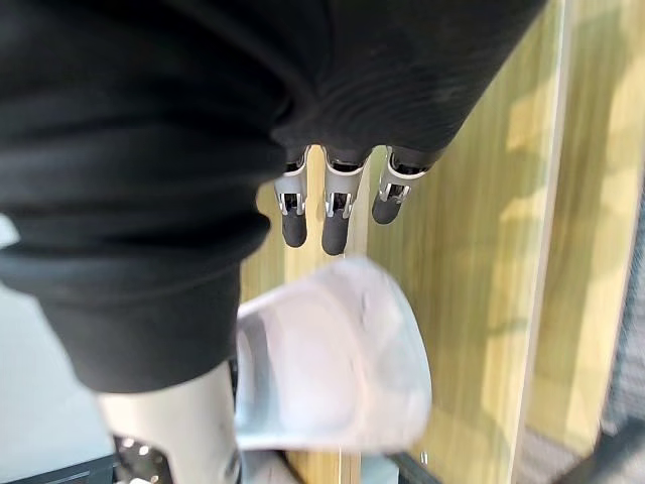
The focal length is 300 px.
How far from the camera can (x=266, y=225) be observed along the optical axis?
62 mm

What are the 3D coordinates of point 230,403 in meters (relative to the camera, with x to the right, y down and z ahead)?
(-0.019, 0.034, 0.069)

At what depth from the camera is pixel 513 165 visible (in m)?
0.234

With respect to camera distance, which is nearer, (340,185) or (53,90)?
(53,90)

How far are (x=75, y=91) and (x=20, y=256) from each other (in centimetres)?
2.5

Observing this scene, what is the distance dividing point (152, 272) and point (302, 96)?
38mm

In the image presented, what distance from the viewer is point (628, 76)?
292 mm

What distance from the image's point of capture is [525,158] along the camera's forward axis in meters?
0.228

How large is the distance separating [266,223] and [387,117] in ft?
0.111

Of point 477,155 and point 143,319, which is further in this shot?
point 477,155

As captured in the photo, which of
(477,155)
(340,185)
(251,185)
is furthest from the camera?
(477,155)

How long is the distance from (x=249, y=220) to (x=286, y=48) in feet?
0.093

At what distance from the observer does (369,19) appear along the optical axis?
4.2 cm

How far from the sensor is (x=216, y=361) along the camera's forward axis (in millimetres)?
62

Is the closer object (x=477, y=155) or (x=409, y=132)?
(x=409, y=132)

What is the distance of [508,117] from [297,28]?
0.254m

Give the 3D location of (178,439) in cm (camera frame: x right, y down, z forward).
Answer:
(-2.7, 3.6, 6.0)

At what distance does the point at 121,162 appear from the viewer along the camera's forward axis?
39 millimetres

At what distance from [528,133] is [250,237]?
0.254 metres

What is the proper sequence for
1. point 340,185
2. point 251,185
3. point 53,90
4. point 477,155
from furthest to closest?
point 477,155
point 340,185
point 251,185
point 53,90

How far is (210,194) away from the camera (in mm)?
49

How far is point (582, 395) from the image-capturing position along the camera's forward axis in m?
0.362

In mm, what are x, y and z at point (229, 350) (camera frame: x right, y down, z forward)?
(-18, 20, 65)
